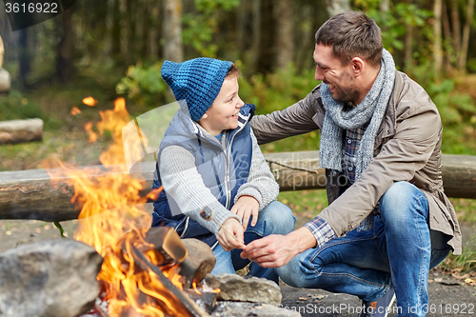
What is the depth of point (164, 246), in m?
1.94
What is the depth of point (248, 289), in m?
2.07
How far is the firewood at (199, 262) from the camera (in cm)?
199.8
